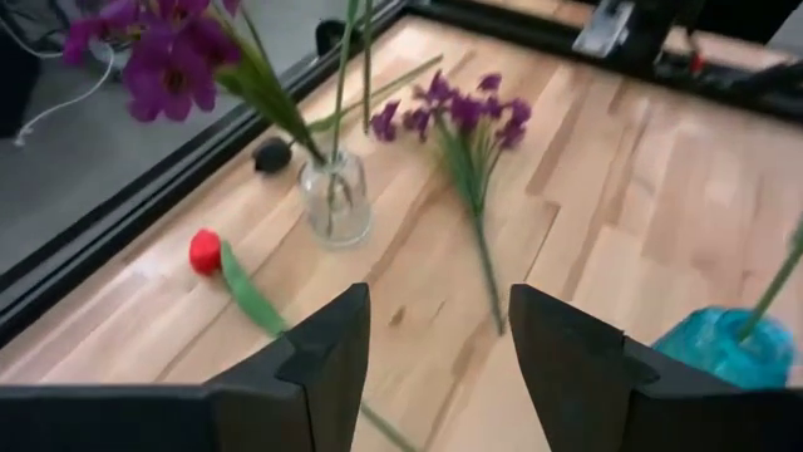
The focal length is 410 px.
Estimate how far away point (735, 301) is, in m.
0.365
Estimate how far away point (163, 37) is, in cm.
17.3
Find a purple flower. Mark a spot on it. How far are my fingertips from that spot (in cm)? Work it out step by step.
Where the fingertips would meet: at (442, 300), depth ≈ 11.0 cm
Purple flower: at (168, 79), depth ≈ 18.1 cm
Ahead = object depth − fingertip depth = 18.1 − 11.0 = 7.1 cm
Right of the fingertips ≈ -11.6 cm
Down from the fingertips ≈ -8.6 cm
Total distance = √(ahead² + right² + down²) = √(7.1² + (-11.6)² + (-8.6)²) = 16.1 cm
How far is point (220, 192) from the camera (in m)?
0.451
